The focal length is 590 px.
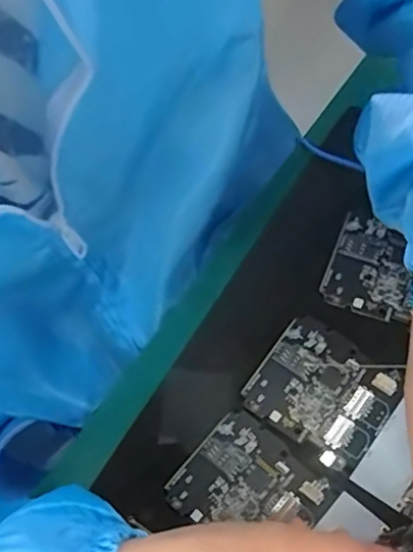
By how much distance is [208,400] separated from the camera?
339 millimetres

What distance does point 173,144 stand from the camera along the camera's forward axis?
311 mm

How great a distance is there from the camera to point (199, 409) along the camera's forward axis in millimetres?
339

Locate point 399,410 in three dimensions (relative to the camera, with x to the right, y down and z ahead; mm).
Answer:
(106, 73, 309)

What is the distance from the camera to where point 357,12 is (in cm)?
35.6

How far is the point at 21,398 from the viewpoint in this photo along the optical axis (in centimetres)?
33.1

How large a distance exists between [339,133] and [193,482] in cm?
24.7

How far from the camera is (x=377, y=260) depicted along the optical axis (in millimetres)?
350

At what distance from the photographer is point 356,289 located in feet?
1.141

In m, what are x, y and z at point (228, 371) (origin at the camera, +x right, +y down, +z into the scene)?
(0.013, 0.056, 0.344)

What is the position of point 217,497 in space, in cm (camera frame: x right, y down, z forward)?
(0.5, 12.1, 31.2)

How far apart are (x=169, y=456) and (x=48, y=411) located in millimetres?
72

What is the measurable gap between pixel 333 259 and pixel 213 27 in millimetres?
145

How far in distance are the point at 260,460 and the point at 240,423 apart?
0.079 ft

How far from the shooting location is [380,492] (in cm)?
29.3

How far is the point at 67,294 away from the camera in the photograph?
0.351 metres

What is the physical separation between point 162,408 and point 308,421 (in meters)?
0.085

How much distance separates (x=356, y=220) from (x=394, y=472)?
6.09 inches
